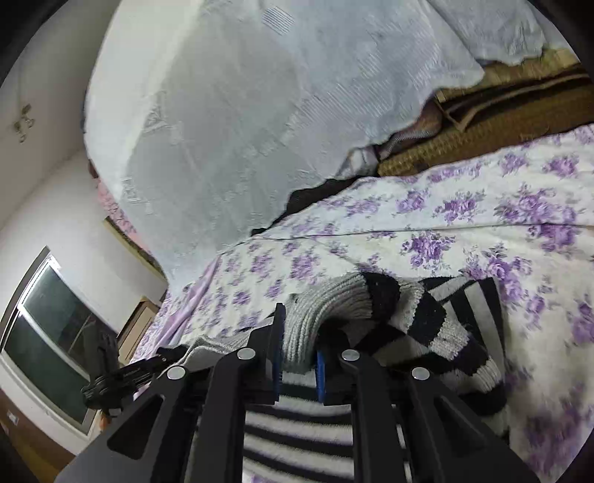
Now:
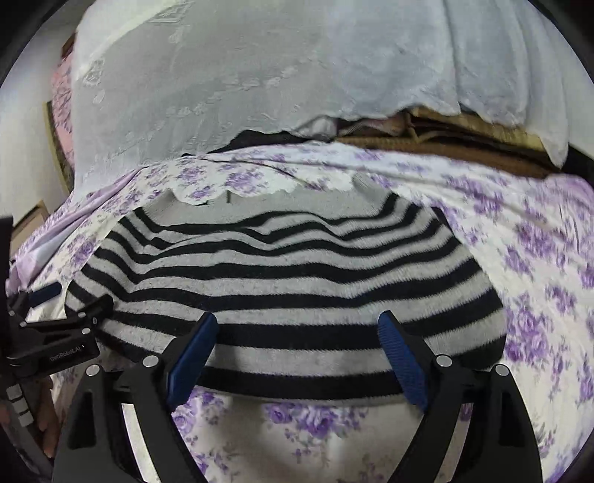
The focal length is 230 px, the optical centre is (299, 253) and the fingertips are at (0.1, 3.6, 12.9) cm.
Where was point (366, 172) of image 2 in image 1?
[414, 232]
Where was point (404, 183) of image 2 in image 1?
[456, 235]
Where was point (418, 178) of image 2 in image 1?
[470, 224]
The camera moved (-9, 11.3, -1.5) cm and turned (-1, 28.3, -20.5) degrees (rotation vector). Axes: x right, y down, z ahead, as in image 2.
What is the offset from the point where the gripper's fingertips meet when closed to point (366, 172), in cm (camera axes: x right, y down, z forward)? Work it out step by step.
Same point in image 1: (414, 232)
Lens distortion: too large to triangulate
Estimated depth ~ 30.5 cm
Right of the camera ~ 9.7 cm
Down from the camera ~ -11.6 cm
From the fingertips = (right, down, depth) - fingertips = (9.7, -11.6, 30.5) - (0.1, 3.6, 12.9) = (9.6, -15.2, 17.6) cm
Between the fingers? no
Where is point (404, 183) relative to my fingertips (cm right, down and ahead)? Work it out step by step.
Same point in image 1: (456, 235)
Lens distortion: too large to triangulate
Estimated depth ~ 27.2 cm
Right of the camera ~ 14.0 cm
Down from the camera ~ -9.3 cm
From the fingertips = (right, down, depth) - fingertips = (14.0, -9.3, 27.2) - (0.1, 3.6, 12.9) = (13.9, -12.9, 14.3) cm
Between the fingers? no
